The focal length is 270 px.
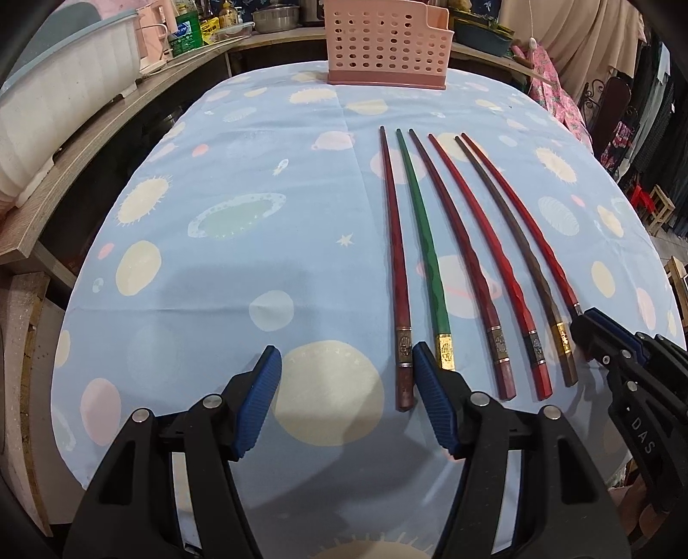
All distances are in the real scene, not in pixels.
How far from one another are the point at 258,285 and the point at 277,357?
0.154 feet

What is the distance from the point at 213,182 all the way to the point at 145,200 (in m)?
0.08

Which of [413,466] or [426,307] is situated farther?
[426,307]

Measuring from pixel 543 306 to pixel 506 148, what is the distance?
0.19m

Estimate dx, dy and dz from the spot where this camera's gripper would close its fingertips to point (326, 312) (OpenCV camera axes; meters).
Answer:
(-0.009, -0.017, 0.007)

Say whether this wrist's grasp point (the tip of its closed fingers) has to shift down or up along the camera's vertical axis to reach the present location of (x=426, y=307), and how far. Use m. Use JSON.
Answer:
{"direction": "up", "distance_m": 0.019}

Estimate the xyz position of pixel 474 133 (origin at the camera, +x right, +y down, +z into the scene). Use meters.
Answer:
(0.144, -0.163, 0.237)

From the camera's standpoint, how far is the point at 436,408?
0.08 m

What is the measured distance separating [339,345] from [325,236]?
69 millimetres

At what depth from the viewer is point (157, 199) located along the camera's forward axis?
192 mm

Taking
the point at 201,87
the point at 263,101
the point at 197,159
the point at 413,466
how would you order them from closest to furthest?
the point at 413,466 < the point at 197,159 < the point at 263,101 < the point at 201,87

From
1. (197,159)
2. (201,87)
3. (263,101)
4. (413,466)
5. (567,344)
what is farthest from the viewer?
(201,87)

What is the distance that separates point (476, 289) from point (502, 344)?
1.41 inches

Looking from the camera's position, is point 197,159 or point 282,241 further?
point 197,159

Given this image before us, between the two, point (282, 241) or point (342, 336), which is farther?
point (282, 241)

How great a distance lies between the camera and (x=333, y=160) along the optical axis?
0.669 feet

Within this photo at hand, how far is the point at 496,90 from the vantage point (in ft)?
1.17

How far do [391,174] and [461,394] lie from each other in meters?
0.17

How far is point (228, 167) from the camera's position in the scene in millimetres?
206

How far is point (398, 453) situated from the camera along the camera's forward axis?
0.10 meters

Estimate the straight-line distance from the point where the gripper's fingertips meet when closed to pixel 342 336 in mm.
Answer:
6

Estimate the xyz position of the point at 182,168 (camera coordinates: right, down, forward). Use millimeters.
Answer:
(-164, -111, 213)

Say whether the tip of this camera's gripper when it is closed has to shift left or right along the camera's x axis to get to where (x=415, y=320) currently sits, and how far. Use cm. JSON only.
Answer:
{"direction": "right", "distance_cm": 3.7}

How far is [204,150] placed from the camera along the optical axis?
0.23m

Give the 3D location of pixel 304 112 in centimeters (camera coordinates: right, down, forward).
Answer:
(-4.5, -18.8, 25.5)

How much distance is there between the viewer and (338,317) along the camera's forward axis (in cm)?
13.6

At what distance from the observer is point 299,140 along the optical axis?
0.22 m
